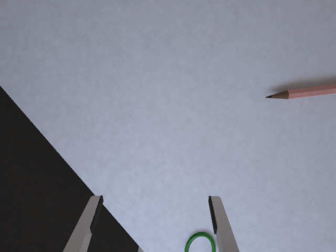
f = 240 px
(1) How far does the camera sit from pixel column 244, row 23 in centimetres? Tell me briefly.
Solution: About 22.2 centimeters from the camera.
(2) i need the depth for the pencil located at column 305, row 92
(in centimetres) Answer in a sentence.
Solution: It's roughly 24.2 centimeters from the lens.
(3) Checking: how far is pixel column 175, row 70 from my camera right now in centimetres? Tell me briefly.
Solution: About 24.7 centimeters.
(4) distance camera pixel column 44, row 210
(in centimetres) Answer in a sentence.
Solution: The depth is 50.2 centimeters.
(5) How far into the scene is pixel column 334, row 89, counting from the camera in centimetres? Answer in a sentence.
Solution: That's 24.0 centimeters.
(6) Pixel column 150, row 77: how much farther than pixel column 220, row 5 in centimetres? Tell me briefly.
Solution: Just about 3.5 centimeters.
